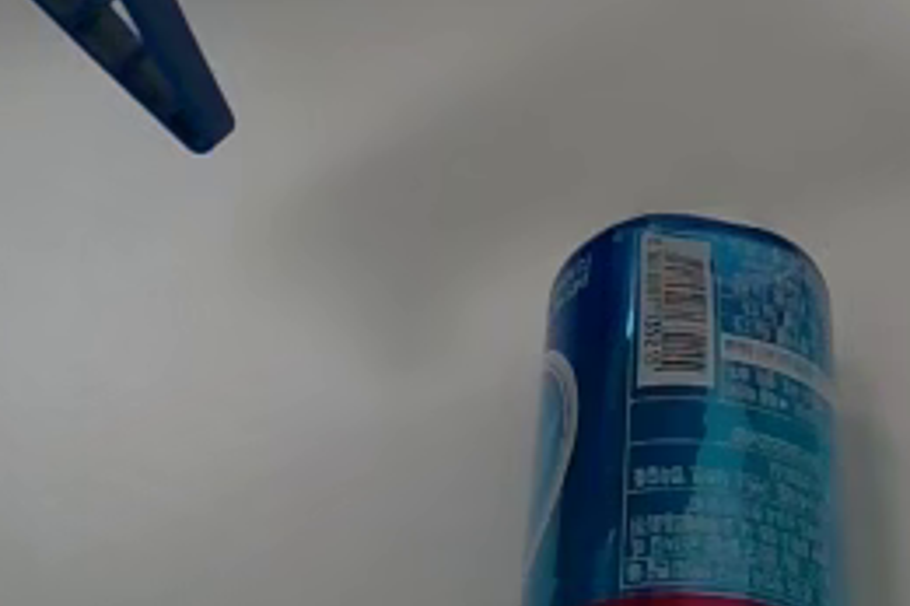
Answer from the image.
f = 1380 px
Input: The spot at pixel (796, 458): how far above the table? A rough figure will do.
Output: 4 centimeters
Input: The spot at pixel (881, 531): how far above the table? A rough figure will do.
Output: 0 centimeters
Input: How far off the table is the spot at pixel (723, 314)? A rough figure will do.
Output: 5 centimeters
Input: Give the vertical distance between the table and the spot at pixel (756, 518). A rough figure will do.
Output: 5 centimeters
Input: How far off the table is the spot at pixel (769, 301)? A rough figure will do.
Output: 5 centimeters
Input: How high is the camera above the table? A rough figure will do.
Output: 22 centimeters
